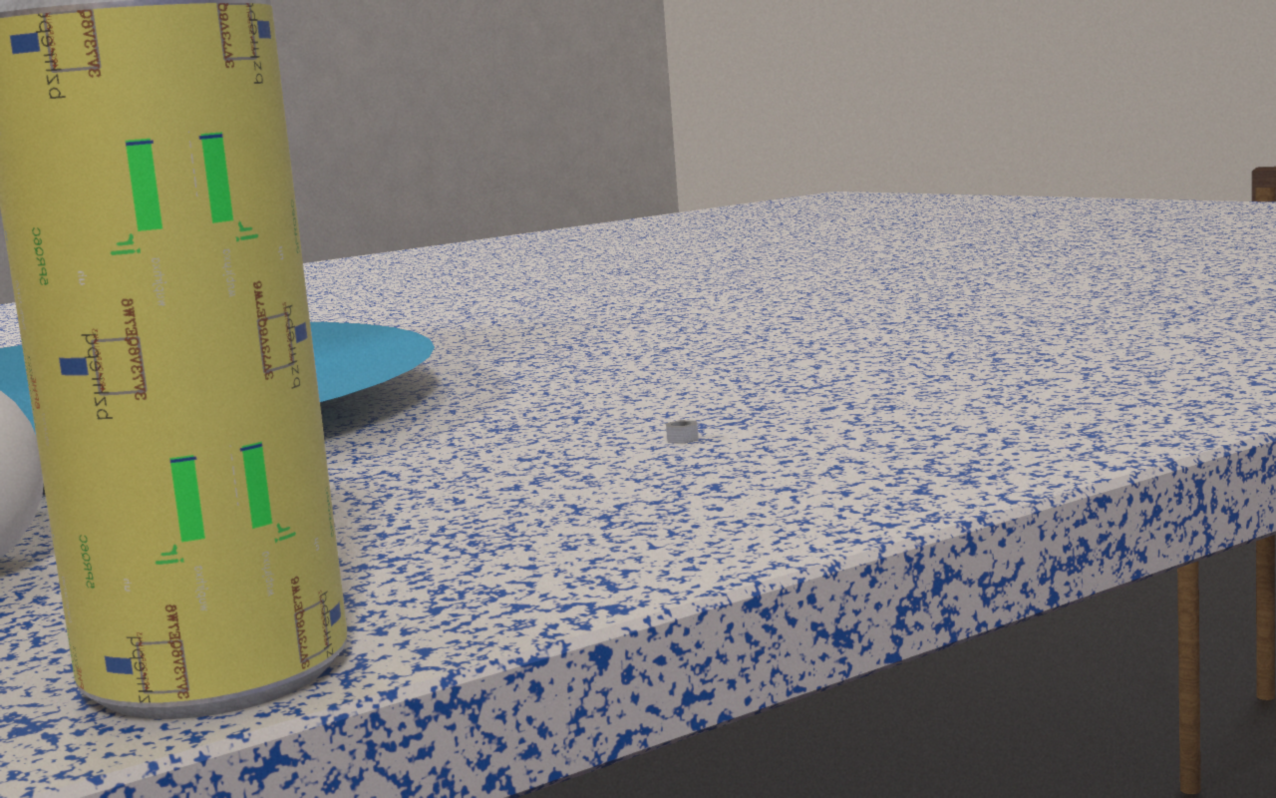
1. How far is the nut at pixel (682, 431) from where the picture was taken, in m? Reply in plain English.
The image puts the nut at pixel (682, 431) at a depth of 0.486 meters.
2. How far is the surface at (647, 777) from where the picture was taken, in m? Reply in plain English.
The image puts the surface at (647, 777) at a depth of 2.462 meters.
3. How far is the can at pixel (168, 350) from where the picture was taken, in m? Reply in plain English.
The image puts the can at pixel (168, 350) at a depth of 0.281 meters.
